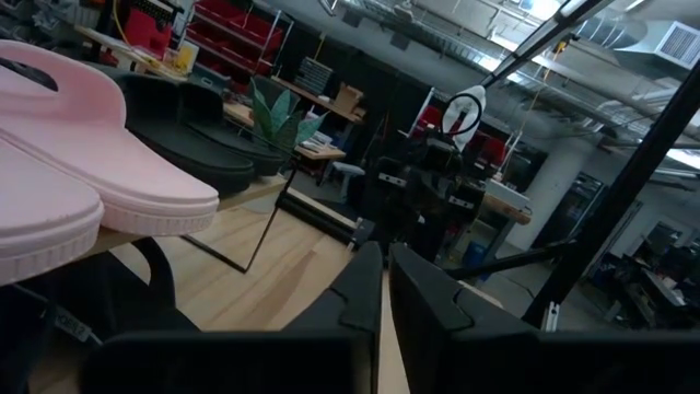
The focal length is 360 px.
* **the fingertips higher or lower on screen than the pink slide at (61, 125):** lower
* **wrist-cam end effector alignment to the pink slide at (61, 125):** 214 mm left / 21 mm up
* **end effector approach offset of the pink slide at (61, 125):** 151 mm
